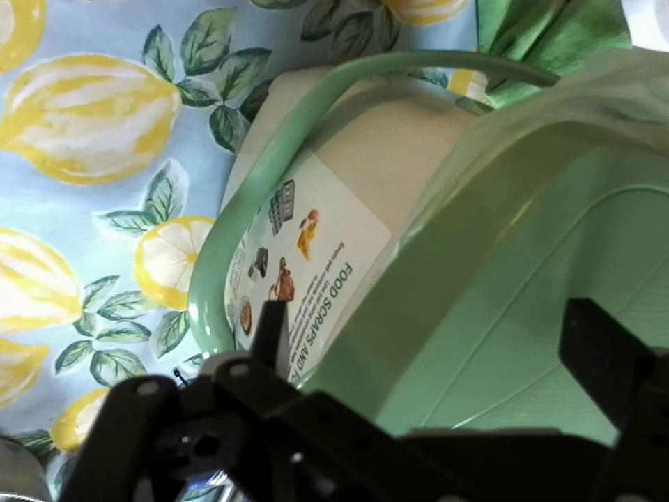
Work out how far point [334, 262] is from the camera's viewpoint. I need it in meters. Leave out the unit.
0.200

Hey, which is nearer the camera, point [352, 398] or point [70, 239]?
point [352, 398]

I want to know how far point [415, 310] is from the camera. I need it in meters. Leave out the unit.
0.155

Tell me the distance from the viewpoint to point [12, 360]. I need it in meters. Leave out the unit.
0.327

